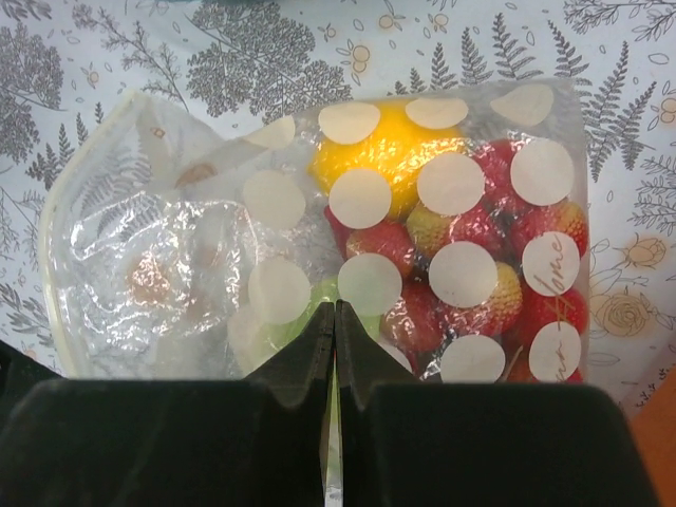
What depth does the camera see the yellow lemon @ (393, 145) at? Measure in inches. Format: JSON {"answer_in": 7.6}
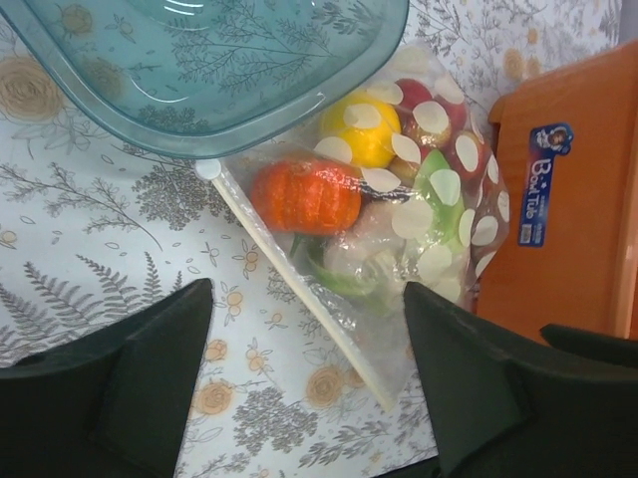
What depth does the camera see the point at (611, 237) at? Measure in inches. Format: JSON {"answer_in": 12.3}
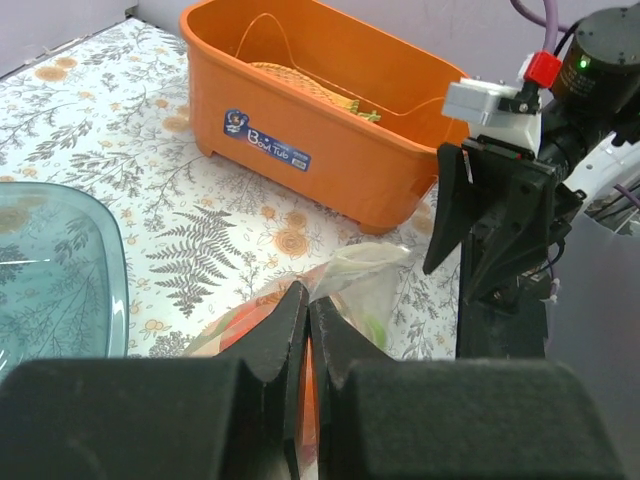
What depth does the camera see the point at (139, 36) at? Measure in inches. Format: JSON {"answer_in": 28.2}
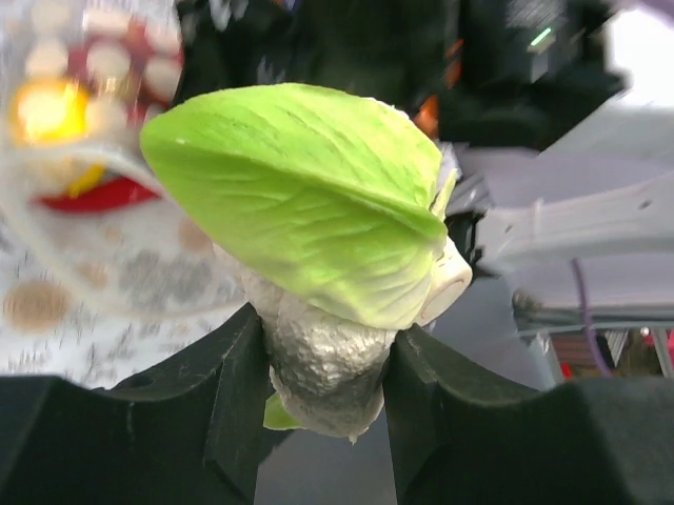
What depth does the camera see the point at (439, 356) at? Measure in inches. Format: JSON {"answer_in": 3.6}
